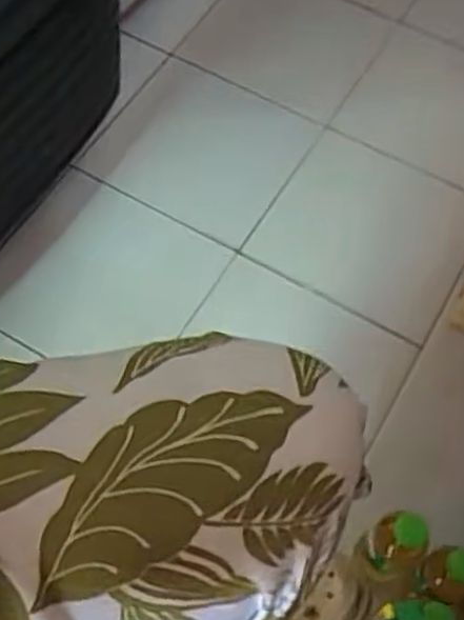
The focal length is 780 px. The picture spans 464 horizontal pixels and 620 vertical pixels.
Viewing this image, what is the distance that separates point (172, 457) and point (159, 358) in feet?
0.184

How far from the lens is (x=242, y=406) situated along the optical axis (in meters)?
0.371

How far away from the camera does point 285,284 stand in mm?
1185

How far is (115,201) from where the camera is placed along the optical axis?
47.51 inches

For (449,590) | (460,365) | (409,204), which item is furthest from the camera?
(409,204)

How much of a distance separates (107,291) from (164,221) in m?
0.140

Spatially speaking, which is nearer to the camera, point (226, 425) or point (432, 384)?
point (226, 425)

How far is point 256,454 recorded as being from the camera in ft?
1.192

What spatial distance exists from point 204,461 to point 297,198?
43.68 inches

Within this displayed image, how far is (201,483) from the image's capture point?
355 mm

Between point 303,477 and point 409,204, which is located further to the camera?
point 409,204

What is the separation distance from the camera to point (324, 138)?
53.69 inches

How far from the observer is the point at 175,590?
0.364 metres

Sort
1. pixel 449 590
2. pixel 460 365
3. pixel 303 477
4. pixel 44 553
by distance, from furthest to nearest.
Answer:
pixel 460 365
pixel 449 590
pixel 303 477
pixel 44 553

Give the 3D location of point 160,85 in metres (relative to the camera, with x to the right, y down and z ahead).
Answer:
(-0.134, -0.409, 1.459)

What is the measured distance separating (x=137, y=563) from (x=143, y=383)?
8.4cm

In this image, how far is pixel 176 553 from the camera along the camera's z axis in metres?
0.355

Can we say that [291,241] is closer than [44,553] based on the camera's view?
No

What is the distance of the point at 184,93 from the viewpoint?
1.460 metres

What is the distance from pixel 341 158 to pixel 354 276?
0.217 meters

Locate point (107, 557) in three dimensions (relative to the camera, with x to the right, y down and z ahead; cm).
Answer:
(-5.7, 11.4, 34.8)

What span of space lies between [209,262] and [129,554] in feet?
2.828

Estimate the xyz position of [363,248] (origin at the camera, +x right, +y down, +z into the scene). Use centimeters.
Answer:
(23.5, -10.7, 145.1)
